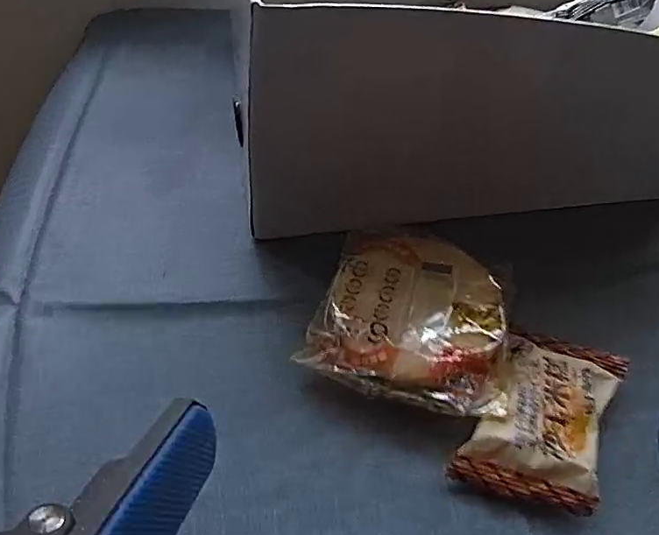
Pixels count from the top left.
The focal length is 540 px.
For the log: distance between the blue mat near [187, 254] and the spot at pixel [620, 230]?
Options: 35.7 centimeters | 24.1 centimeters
24.1 centimeters
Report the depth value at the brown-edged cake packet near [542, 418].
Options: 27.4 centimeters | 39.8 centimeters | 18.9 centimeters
18.9 centimeters
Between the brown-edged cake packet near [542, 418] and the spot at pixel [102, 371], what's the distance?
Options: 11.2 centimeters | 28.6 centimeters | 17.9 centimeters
17.9 centimeters
